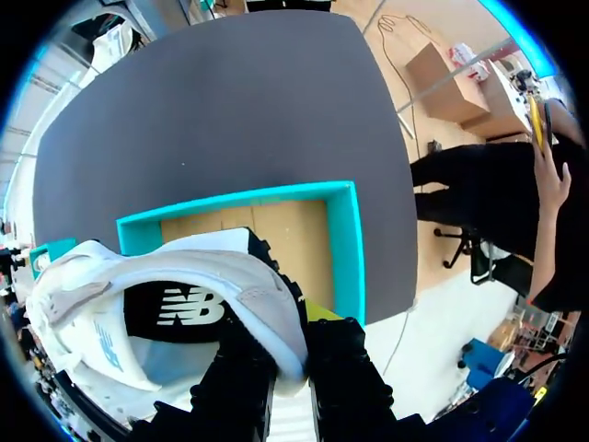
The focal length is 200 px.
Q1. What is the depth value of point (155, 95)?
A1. Roughly 32.7 centimeters.

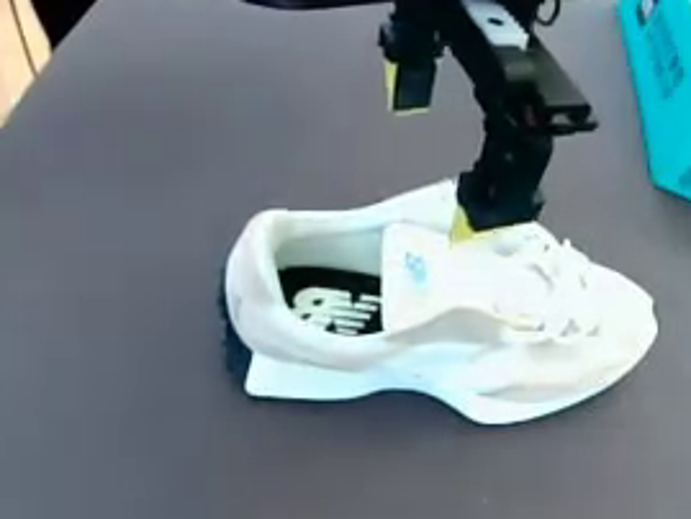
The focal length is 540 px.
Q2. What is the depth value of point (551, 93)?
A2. Roughly 14.2 centimeters.

